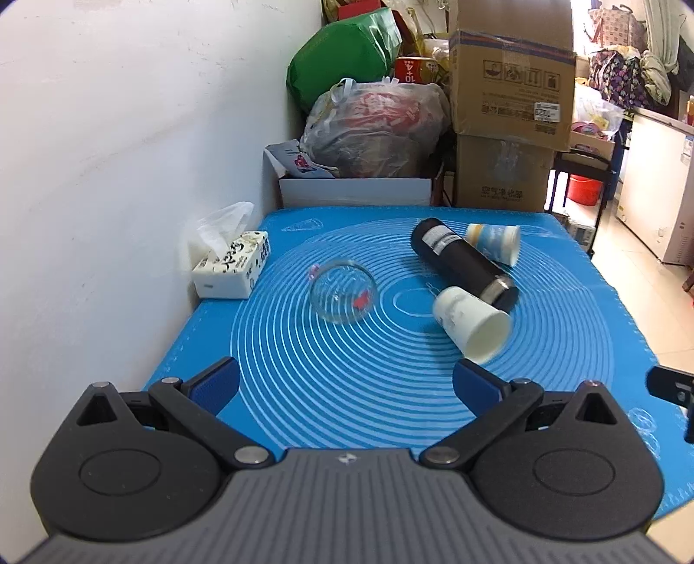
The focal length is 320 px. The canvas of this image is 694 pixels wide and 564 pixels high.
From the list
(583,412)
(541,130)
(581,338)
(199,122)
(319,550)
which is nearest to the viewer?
(319,550)

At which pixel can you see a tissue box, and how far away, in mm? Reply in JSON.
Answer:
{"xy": [232, 269], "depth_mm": 447}

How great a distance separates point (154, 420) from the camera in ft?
0.27

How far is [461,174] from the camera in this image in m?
0.72

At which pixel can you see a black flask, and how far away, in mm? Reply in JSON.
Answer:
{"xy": [462, 265], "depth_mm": 411}

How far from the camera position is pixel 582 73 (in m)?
1.60

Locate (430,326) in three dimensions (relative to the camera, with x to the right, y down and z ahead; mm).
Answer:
(104, 56, 400)

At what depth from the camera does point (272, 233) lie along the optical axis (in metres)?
0.66

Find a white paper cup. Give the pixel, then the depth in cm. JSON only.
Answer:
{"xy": [473, 323], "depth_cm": 31.4}

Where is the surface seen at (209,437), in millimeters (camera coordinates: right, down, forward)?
(-32, 36, 65)

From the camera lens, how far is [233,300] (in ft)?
1.55

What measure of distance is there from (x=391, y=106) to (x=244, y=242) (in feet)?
1.58

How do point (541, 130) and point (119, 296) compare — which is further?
point (541, 130)

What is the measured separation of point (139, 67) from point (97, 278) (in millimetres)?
279

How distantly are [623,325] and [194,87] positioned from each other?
2.513 feet

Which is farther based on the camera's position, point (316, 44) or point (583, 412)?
point (316, 44)

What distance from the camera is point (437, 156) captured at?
78.7cm

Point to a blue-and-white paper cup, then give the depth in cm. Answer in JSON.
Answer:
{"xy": [495, 243], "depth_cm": 47.4}

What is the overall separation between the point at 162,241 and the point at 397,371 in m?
0.36

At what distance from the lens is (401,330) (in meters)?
0.40

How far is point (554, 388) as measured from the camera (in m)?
0.29

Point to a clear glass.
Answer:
[343, 295]

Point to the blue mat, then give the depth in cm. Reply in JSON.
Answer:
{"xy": [391, 391], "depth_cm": 32.4}
